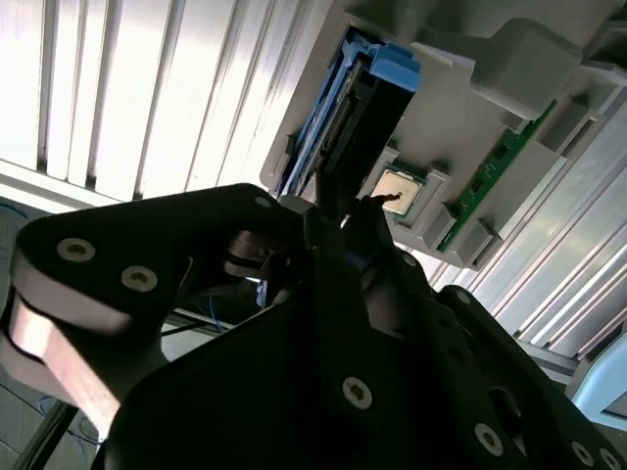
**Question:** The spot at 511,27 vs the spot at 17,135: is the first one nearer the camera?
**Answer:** Yep.

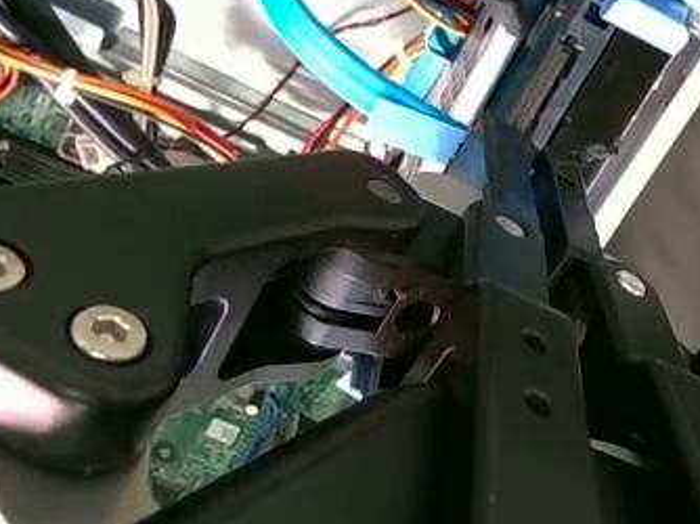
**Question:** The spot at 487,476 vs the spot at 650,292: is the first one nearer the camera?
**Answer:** Yep.

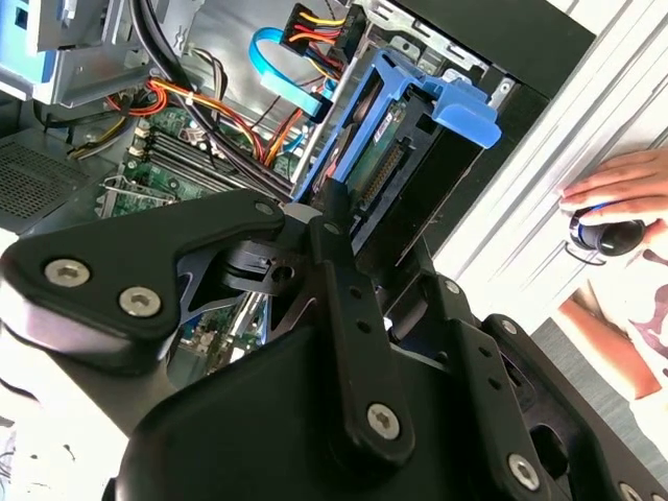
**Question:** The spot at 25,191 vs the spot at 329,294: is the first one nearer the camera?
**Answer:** Nope.

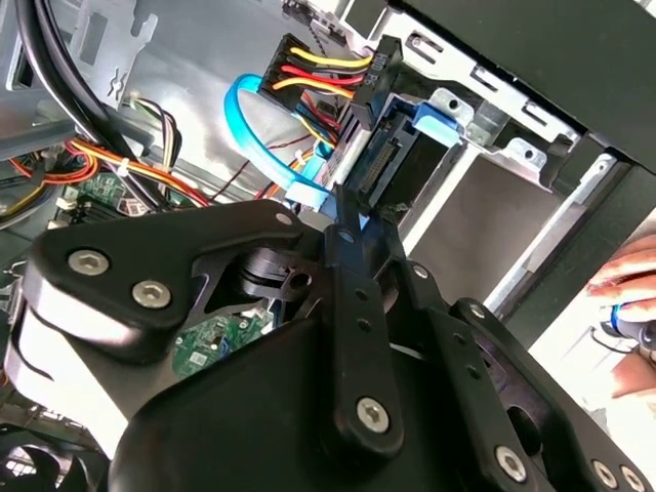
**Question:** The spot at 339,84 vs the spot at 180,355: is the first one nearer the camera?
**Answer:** Yep.

